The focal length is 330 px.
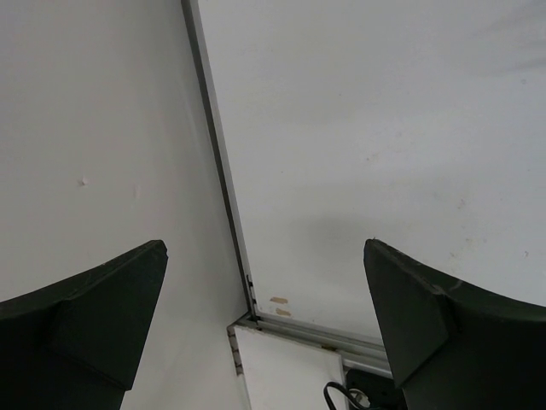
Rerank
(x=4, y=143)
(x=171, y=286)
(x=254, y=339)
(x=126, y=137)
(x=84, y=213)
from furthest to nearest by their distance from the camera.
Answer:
(x=254, y=339), (x=171, y=286), (x=126, y=137), (x=84, y=213), (x=4, y=143)

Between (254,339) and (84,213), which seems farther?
(254,339)

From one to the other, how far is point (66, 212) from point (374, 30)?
14.67 inches

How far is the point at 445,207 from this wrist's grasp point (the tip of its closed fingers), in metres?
0.23

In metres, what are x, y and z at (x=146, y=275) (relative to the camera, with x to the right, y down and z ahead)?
(-0.050, 0.025, 0.129)

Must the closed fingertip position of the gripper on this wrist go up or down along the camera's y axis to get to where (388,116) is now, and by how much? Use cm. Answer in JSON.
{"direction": "up", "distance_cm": 10.6}

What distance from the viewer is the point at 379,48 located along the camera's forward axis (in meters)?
0.31

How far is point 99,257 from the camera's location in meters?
0.40

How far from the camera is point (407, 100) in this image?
0.31 metres

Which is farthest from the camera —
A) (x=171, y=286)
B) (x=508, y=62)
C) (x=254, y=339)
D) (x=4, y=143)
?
(x=254, y=339)

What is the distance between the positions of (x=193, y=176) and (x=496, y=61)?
40.0 cm

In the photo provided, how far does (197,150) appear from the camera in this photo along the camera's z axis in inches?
20.56

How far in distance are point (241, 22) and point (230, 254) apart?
34.9 centimetres

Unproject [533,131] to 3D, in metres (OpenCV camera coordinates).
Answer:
(0.200, -0.061, 0.256)

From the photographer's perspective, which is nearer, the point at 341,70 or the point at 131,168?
the point at 341,70

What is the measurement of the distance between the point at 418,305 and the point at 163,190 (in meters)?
0.43

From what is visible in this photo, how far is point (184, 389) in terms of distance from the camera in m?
0.49

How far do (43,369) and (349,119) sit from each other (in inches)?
12.85

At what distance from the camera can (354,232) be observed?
37.4 centimetres

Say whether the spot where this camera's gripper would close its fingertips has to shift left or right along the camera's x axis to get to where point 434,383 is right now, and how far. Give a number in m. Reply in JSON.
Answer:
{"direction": "right", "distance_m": 0.046}

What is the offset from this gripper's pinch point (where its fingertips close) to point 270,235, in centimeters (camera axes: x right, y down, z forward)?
(-0.2, 1.8, 30.3)

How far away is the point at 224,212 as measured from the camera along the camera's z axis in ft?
1.84

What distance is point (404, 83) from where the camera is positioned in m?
0.30

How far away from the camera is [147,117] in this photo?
45.7 cm

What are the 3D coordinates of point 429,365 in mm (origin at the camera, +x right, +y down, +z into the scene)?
(41, 41, 87)

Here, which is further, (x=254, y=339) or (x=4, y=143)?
(x=254, y=339)

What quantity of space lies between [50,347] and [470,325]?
92 millimetres
